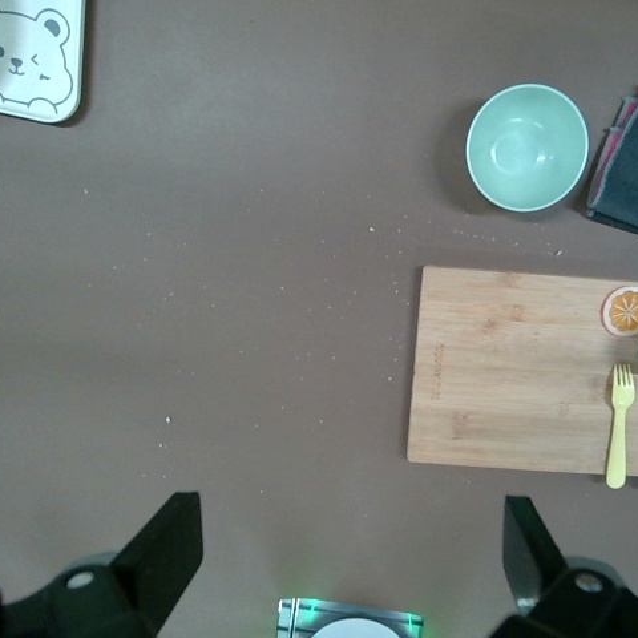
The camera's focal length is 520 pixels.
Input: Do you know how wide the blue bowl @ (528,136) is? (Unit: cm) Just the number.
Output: 11.8
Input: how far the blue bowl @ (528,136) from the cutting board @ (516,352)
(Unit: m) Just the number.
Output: 0.235
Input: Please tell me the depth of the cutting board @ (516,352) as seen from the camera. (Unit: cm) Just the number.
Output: 58.8
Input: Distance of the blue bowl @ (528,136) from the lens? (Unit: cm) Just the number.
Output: 53.2
